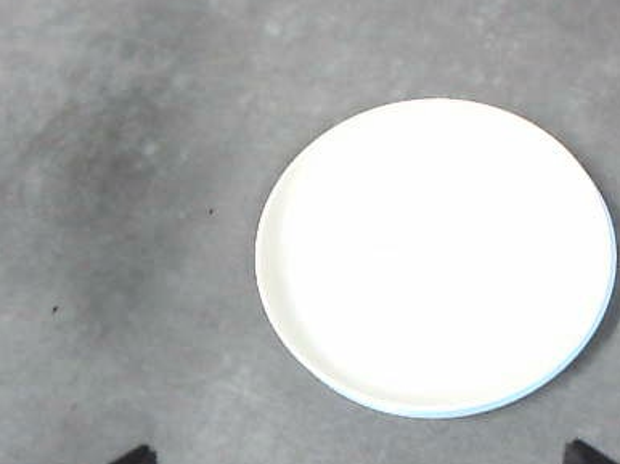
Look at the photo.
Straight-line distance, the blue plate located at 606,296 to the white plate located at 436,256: 10.3 centimetres.
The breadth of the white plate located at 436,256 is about 21.4 centimetres.
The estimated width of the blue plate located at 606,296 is 21.4 centimetres.
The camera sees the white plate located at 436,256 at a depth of 44.5 centimetres.
